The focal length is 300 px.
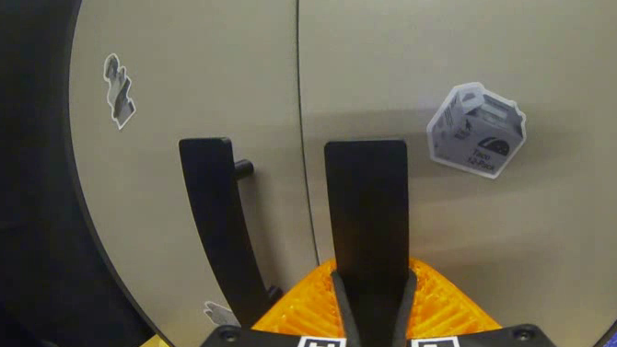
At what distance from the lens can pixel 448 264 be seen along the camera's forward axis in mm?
146

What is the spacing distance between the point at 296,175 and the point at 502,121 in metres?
0.11

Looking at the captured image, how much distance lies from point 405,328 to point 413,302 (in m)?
0.02

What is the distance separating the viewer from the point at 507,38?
102mm

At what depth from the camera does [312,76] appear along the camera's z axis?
13.7cm

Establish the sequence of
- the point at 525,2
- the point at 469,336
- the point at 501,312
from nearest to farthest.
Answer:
1. the point at 469,336
2. the point at 525,2
3. the point at 501,312

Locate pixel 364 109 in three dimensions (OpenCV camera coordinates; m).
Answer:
(0.026, -0.034, 0.134)

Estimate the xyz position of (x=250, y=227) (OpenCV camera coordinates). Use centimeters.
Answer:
(-3.7, 3.8, 17.7)

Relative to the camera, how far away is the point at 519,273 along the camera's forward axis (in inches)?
5.32

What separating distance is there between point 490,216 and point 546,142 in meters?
0.05

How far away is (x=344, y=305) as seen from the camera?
10.3cm

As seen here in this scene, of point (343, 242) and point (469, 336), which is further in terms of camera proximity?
point (343, 242)

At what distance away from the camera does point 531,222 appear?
0.12 m

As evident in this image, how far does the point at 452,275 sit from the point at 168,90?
0.21m

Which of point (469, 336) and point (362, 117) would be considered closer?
point (469, 336)

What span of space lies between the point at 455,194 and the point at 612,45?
0.446 feet

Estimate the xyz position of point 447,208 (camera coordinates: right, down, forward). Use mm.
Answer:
(69, 22, 137)

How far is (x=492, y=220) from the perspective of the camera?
0.431 ft

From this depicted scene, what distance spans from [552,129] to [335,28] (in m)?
0.12

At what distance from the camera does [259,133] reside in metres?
0.16

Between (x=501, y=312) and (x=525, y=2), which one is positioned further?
(x=501, y=312)

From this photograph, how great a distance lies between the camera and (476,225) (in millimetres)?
135

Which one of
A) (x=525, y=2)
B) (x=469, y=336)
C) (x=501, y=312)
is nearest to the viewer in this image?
(x=469, y=336)
